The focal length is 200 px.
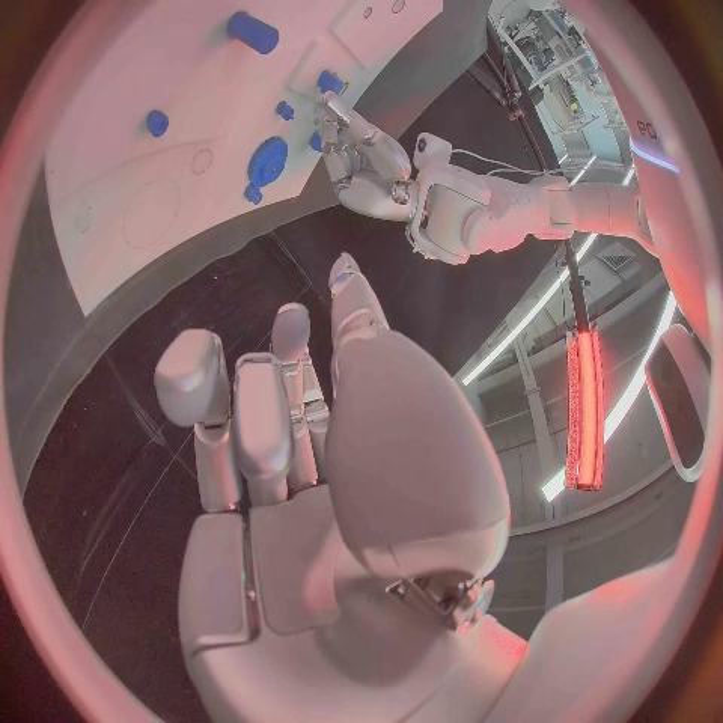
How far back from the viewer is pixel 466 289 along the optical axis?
1.069 meters

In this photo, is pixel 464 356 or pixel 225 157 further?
pixel 464 356

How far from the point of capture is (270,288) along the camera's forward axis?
0.745 metres

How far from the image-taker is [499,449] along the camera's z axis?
2250mm

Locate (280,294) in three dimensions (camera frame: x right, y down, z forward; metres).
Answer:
(-0.297, -0.216, 0.771)

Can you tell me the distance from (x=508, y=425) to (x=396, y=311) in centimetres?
242.0

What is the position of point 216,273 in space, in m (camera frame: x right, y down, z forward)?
(-0.490, -0.249, 0.593)

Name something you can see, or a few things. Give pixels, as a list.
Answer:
- red light bar [585,410]

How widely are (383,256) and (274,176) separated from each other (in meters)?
0.881

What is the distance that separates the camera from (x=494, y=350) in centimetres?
195.8

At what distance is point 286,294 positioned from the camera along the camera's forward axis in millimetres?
786

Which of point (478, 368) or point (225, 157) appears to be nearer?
point (225, 157)

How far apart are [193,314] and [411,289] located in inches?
40.91

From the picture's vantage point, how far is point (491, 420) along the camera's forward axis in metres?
2.477

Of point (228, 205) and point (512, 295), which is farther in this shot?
point (512, 295)

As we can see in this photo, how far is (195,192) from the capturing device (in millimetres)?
144

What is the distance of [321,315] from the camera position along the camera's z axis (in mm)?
858

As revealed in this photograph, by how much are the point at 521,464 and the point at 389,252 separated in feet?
8.872
